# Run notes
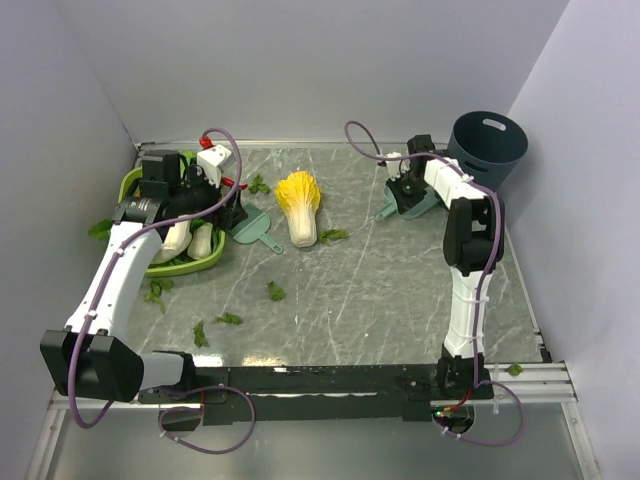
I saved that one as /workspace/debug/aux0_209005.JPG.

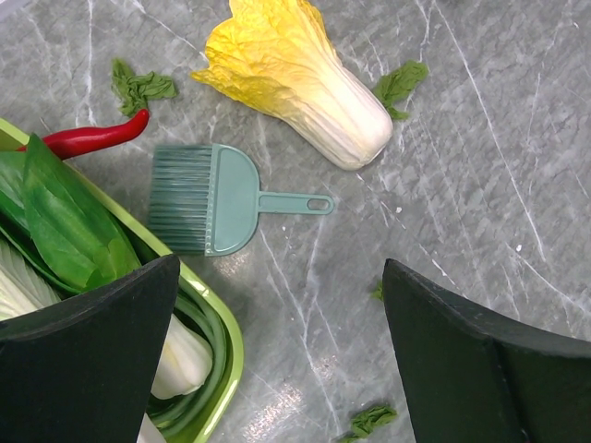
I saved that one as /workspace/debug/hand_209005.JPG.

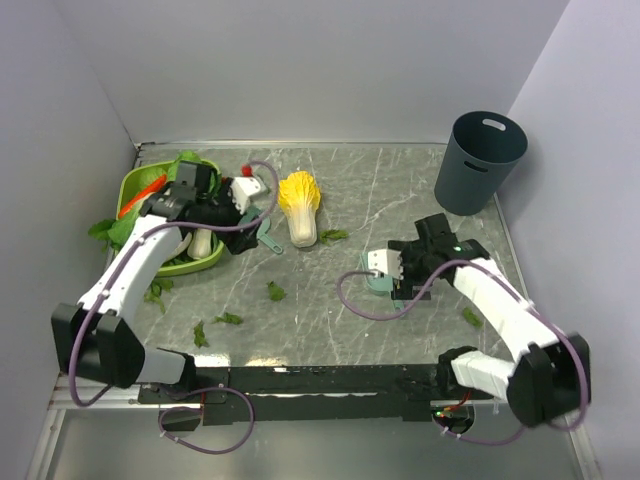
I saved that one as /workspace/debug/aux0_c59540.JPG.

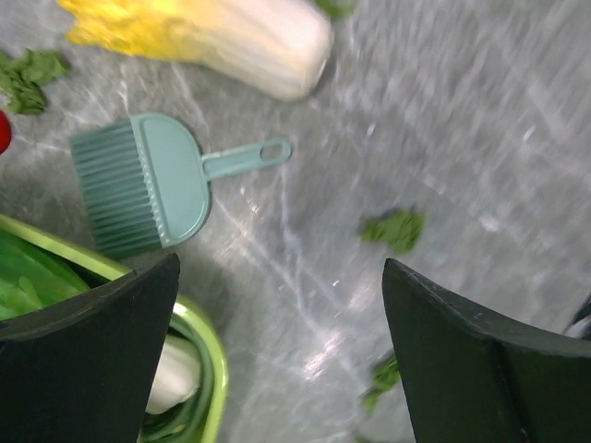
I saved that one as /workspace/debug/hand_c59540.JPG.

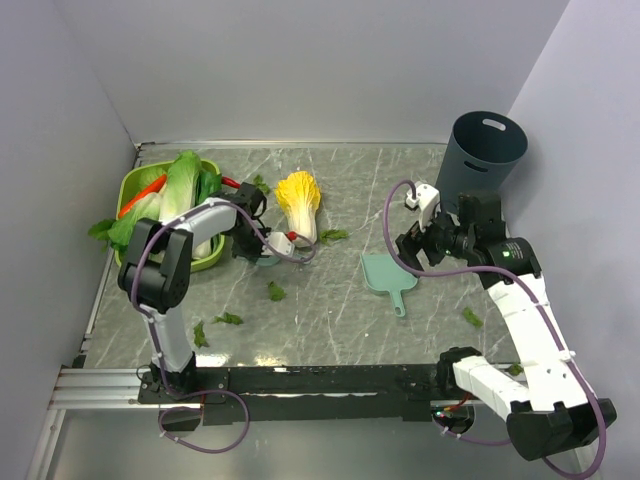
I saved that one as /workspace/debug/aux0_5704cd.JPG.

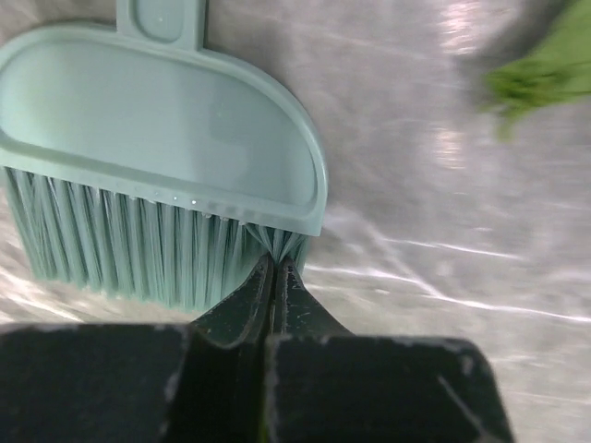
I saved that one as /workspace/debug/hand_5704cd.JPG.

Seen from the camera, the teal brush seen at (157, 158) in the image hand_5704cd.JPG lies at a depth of 13.0 cm.
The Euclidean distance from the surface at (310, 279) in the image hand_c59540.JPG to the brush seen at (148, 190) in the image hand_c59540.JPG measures 16.8 cm.
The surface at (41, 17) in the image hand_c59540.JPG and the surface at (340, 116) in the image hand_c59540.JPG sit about 28.4 cm from each other.
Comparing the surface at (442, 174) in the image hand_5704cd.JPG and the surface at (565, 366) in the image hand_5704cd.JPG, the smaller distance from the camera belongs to the surface at (442, 174) in the image hand_5704cd.JPG.
